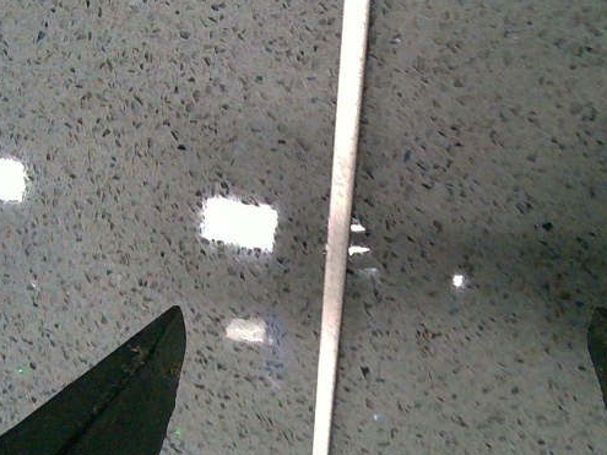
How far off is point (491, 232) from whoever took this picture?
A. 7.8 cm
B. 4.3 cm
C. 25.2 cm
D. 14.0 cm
D
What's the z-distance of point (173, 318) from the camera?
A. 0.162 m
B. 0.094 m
B
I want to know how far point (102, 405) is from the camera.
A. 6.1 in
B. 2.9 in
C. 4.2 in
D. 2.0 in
B
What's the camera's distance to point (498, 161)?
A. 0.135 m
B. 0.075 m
A
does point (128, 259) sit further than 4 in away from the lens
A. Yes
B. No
A
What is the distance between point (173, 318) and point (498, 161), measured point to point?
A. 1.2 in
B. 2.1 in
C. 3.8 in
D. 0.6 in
C
